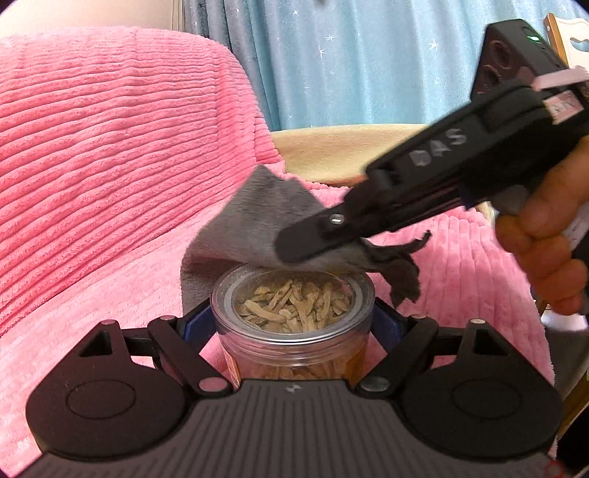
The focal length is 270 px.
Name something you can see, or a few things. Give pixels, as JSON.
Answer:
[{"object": "clear container", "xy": [293, 331]}, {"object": "grey cloth", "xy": [254, 221]}]

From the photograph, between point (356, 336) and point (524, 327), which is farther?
point (524, 327)

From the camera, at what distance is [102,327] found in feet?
0.260

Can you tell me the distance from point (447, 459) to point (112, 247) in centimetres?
47.5

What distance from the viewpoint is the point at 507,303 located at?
21.6 centimetres

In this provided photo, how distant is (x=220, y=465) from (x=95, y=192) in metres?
0.436

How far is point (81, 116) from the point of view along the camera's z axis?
0.928ft

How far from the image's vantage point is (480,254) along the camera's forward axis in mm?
304

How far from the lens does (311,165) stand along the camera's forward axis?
667mm

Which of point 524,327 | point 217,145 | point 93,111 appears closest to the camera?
point 524,327

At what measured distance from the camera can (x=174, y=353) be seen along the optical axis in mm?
75

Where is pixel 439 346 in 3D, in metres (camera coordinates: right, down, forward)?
(0.051, 0.037, 0.087)

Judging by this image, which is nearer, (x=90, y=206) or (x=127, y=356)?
(x=127, y=356)

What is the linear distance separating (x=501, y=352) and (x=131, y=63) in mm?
607

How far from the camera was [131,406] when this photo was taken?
0.047 m

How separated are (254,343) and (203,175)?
0.555 metres

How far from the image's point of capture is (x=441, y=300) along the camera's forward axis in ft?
0.795

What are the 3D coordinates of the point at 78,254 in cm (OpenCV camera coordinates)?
(-32.9, 1.5, 31.1)
